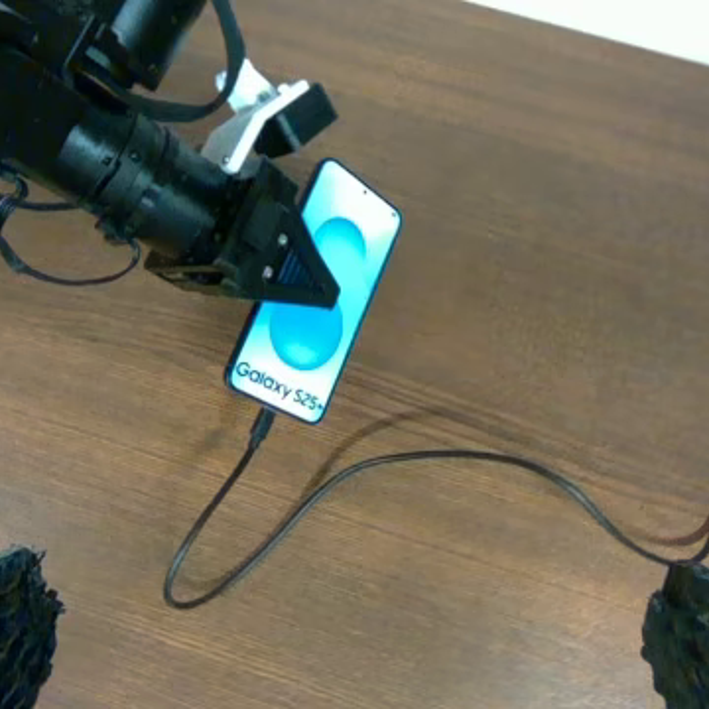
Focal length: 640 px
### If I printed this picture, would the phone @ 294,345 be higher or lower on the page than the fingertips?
Higher

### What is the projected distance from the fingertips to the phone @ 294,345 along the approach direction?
30.0 cm

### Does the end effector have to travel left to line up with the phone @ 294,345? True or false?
True

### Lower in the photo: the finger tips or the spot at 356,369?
The finger tips

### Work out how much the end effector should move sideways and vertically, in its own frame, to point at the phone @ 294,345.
Left by 4.2 cm, down by 9.3 cm

